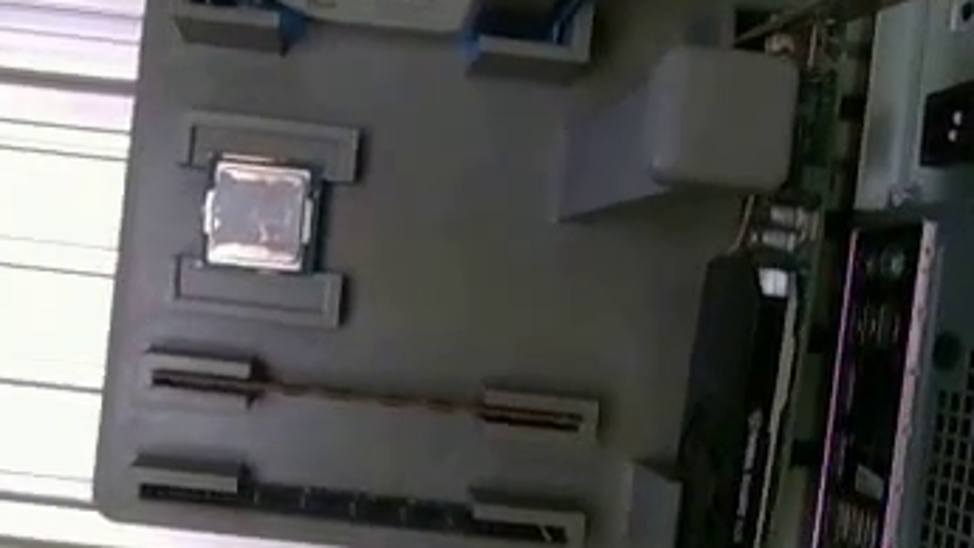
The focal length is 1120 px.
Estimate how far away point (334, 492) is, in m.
0.368
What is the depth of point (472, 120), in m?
0.369
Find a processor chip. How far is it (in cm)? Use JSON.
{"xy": [261, 201], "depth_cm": 35.7}
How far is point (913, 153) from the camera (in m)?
0.361
